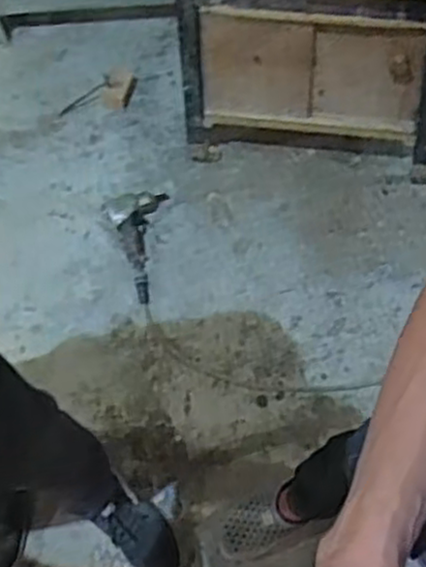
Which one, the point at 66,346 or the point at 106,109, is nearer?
the point at 66,346

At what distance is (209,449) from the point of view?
57.67 inches

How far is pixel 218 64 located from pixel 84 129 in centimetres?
47.1

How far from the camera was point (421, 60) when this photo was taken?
51.80 inches

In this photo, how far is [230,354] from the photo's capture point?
152.8 cm

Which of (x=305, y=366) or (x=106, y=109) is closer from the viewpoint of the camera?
(x=305, y=366)

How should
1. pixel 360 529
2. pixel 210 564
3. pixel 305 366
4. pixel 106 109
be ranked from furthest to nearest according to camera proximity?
1. pixel 106 109
2. pixel 305 366
3. pixel 210 564
4. pixel 360 529

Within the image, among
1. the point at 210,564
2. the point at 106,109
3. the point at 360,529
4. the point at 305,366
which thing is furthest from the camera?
the point at 106,109

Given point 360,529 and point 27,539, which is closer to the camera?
point 360,529

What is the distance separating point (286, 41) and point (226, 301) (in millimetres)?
541

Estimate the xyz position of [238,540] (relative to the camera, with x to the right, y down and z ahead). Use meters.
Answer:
(0.048, 0.475, 1.375)

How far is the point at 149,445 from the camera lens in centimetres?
148.2

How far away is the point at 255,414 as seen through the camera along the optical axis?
4.860ft

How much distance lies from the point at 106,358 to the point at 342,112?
2.265 feet

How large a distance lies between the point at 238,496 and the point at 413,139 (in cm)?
78.2

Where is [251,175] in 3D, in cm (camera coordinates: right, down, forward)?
(8.6, -24.0, 165.6)

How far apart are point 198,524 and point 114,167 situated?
80.1 centimetres

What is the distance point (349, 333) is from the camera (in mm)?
1530

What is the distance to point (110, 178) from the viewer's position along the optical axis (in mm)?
1698

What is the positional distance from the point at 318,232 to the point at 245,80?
0.38m

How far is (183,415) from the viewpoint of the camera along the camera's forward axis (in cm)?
149.7

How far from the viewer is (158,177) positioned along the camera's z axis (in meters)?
1.68

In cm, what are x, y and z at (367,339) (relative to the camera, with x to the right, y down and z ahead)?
(31.8, 11.5, 152.3)
